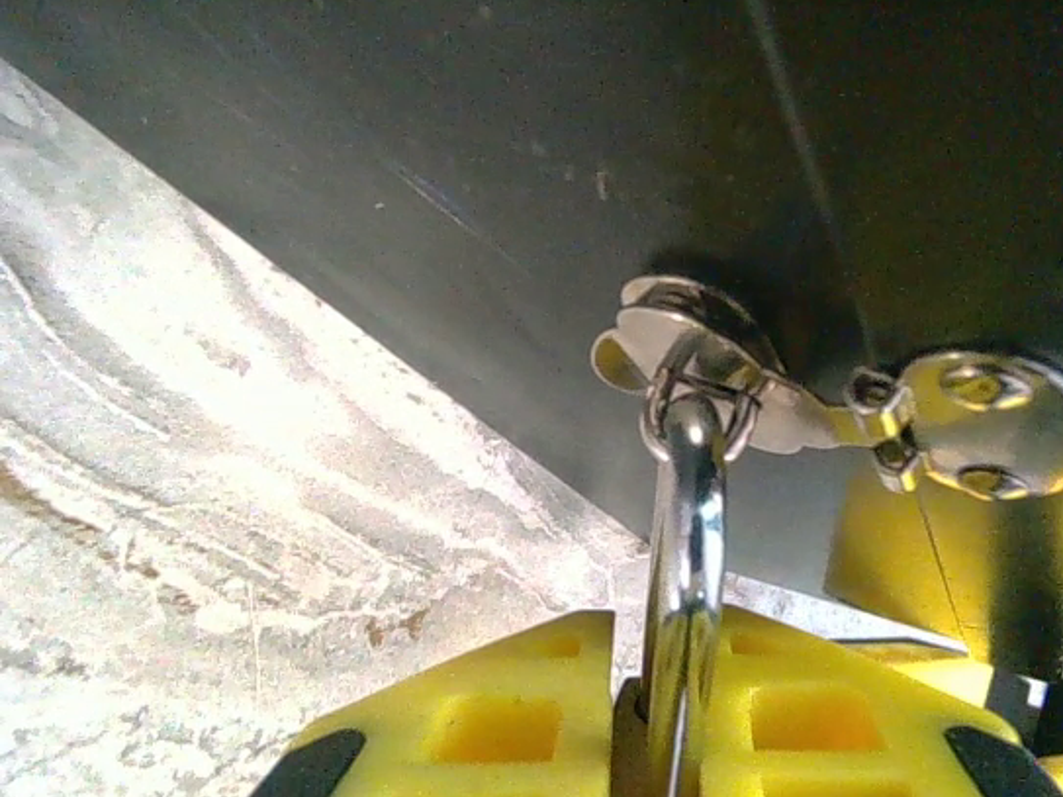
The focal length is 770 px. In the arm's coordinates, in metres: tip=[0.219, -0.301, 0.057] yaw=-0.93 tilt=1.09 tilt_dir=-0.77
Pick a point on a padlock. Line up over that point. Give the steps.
Padlock: at (686, 504)
Where the gripper would land: (383, 552)
Error right in the picture ≈ -0.015 m, ignoring height (the point only appears right of the landing spot because of the viewpoint)
Error up in the picture ≈ 0.030 m
Picture right, in the arm's axes = (cos(yaw), sin(yaw)) = (cos(-0.93), sin(-0.93)) = (0.598, -0.802)
Picture up, in the arm's axes = (-sin(yaw), cos(yaw)) = (0.802, 0.598)
Move = error right * picture right + error up * picture up = -0.015 * (0.598, -0.802) + 0.030 * (0.802, 0.598) = (0.015, 0.030) m
New position = tip + move = (0.219, -0.301) + (0.015, 0.030) = (0.234, -0.271) m
Length of the move = sqrt(0.015^2 + 0.030^2) = 0.034 m
Lined up before moving (within 0.02 m)? 0.034 >= 0.02, so no
